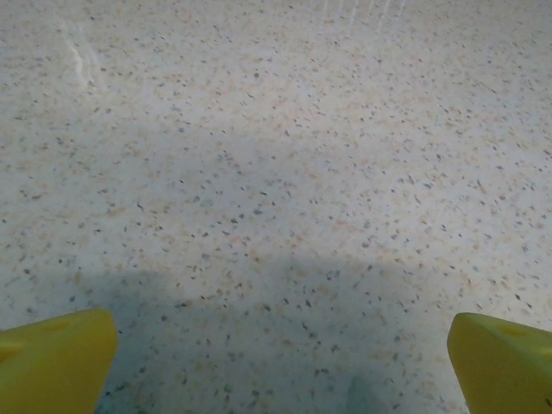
1. Between point <422, 161> and point <441, 270>, which is at greater depth?
point <422, 161>
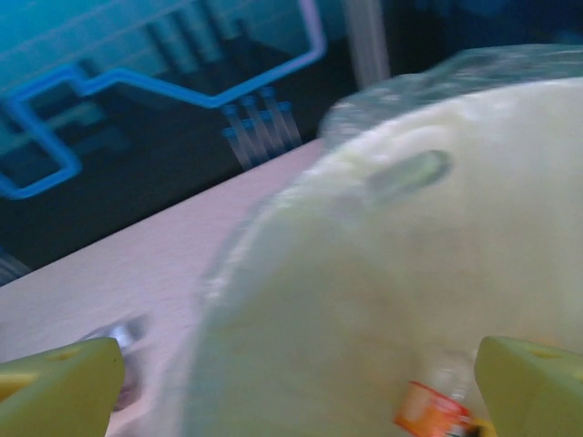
2. Between point <506, 259> and point <501, 406>, which is at greater depth?
point <506, 259>
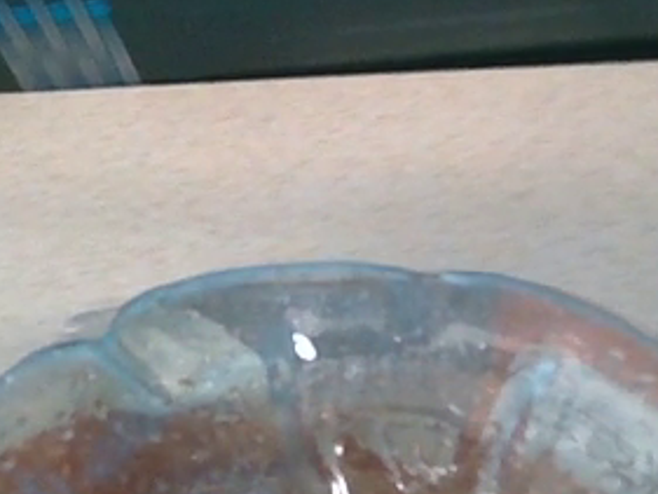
3. Between point <387, 453> and point <277, 111>, which is at greater depth?
point <277, 111>
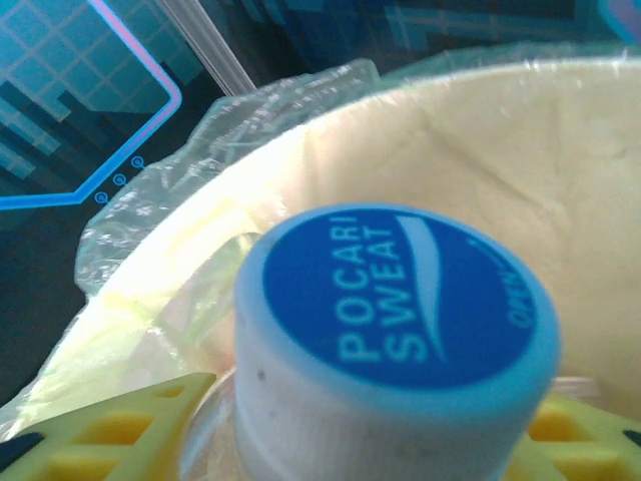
4. Between point <183, 200> and point <451, 92>, which is at greater depth?
point <183, 200>
